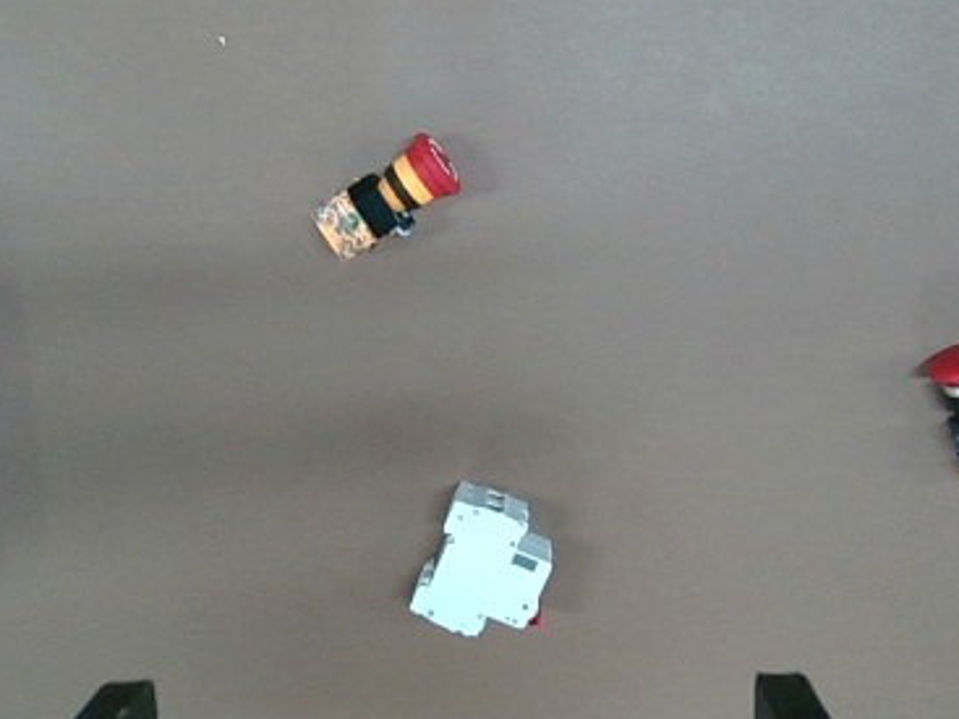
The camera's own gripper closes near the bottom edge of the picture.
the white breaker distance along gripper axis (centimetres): 39.8
